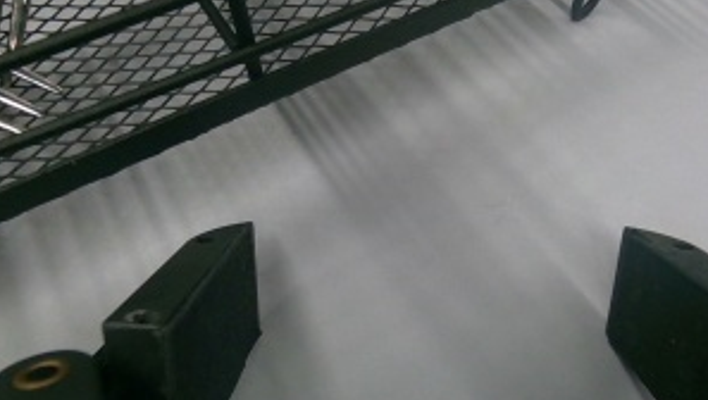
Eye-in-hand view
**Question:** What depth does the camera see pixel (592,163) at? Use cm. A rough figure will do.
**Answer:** ~12 cm

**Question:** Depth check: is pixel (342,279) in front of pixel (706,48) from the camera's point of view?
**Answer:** yes

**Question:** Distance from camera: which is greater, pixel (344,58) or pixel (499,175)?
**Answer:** pixel (499,175)

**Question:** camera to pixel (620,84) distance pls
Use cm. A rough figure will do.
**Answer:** ~13 cm

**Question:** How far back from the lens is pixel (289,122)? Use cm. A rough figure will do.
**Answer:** ~13 cm

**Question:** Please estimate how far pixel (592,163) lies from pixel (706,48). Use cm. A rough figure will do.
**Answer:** ~6 cm

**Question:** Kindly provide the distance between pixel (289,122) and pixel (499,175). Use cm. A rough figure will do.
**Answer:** ~5 cm

